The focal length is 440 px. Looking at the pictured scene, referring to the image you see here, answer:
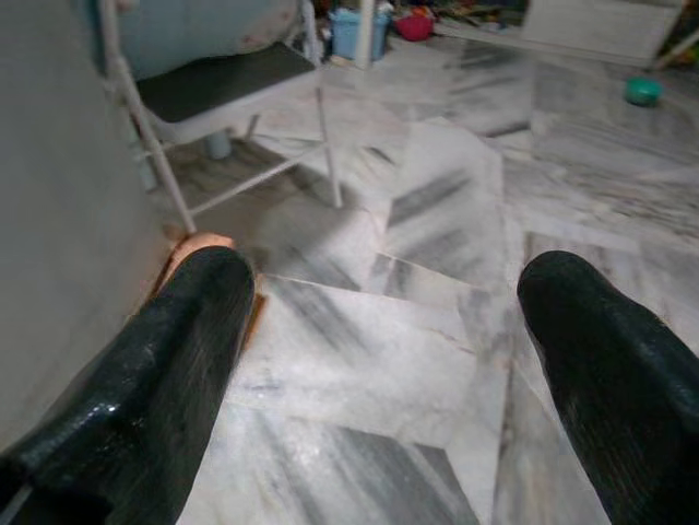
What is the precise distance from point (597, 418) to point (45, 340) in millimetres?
579

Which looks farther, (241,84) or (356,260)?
(356,260)

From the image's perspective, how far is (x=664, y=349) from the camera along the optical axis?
0.212 feet

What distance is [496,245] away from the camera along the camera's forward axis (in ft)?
3.678

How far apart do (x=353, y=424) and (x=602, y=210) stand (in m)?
0.917

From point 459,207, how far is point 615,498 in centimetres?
117.1

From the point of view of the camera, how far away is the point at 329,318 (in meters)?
0.955

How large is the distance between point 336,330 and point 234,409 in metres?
0.254

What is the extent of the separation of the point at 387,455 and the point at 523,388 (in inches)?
12.18

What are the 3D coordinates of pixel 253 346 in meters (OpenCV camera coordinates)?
(-0.201, 0.181, 0.902)

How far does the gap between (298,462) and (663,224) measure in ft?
3.704

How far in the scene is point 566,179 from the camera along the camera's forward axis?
1.305m

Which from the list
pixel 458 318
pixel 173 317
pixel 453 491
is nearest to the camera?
pixel 173 317

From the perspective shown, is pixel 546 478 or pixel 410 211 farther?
pixel 410 211

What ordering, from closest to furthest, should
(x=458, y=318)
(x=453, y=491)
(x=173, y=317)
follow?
(x=173, y=317) → (x=453, y=491) → (x=458, y=318)

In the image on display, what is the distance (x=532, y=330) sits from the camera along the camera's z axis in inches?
3.82

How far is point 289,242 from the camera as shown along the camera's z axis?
3.555ft

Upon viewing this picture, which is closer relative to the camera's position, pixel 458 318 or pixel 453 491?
pixel 453 491

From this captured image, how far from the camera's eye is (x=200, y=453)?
77 millimetres

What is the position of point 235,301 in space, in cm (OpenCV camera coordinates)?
(-2.5, 0.9, 9.3)

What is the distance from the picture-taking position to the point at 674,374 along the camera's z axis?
0.199 feet

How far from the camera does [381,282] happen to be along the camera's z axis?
3.358 ft

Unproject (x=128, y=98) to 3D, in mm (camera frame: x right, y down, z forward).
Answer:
(-367, -258, 721)
